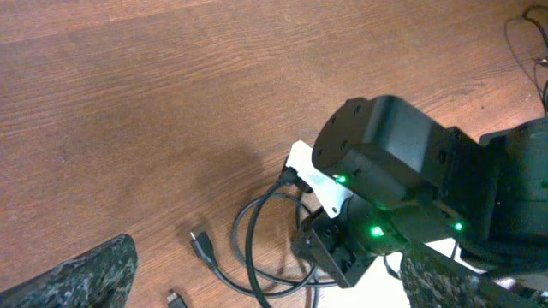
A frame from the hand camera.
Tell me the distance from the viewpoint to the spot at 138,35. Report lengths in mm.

Roughly 349 mm

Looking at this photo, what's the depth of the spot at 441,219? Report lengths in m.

Roughly 0.163 m

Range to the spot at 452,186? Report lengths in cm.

Roughly 15.7 cm

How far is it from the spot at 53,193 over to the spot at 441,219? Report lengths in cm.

Roughly 35.1 cm

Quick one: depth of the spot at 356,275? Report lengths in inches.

Roughly 9.7 in

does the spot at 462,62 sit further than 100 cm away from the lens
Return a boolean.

False

